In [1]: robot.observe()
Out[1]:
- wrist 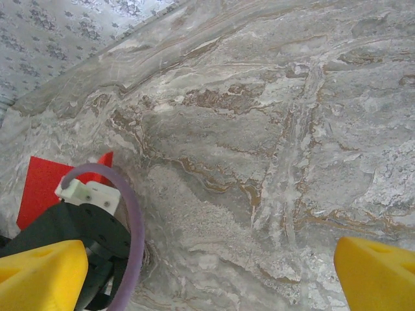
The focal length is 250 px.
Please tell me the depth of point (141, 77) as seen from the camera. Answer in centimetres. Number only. 43.8
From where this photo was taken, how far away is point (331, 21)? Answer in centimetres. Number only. 28.7
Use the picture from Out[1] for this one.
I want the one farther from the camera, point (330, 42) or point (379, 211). point (330, 42)
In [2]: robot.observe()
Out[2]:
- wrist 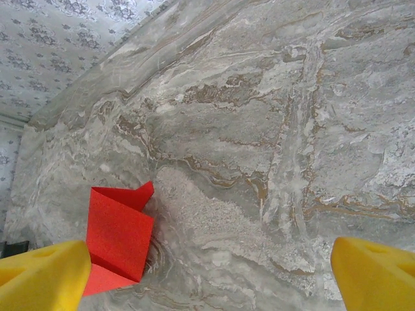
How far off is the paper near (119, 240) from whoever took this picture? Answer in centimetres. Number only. 29.8
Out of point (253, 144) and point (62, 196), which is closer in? point (253, 144)
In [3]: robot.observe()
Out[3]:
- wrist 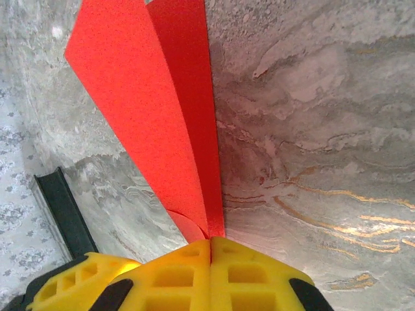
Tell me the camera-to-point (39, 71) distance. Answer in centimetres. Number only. 35.4
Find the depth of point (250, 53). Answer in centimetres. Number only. 11.0
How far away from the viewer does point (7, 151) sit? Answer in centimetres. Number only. 59.5
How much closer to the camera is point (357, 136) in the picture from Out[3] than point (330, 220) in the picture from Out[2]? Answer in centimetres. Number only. 12.4
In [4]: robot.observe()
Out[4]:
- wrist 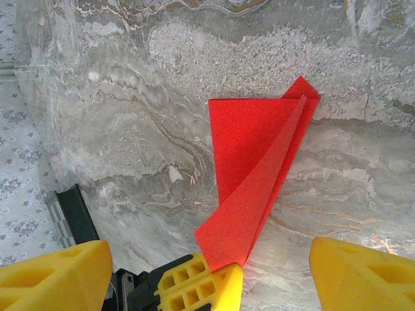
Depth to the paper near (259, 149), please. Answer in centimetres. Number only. 16.8
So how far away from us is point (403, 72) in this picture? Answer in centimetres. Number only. 10.6
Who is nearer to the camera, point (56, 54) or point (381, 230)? point (381, 230)
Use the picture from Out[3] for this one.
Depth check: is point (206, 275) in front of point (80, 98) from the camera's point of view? Yes
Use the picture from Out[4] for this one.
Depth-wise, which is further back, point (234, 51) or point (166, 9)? point (166, 9)
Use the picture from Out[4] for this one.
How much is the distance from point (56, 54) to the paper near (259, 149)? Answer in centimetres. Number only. 38.5
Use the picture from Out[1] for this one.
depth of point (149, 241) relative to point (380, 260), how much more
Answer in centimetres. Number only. 24.4
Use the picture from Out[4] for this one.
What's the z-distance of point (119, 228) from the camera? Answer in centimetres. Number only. 41.2
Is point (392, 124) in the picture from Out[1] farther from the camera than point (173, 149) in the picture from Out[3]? Yes
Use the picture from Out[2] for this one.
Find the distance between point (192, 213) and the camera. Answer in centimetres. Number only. 30.4
